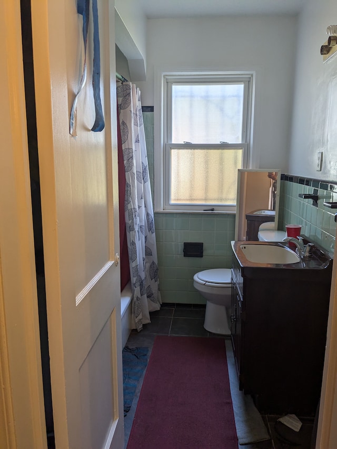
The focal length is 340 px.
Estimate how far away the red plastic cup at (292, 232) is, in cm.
229.1
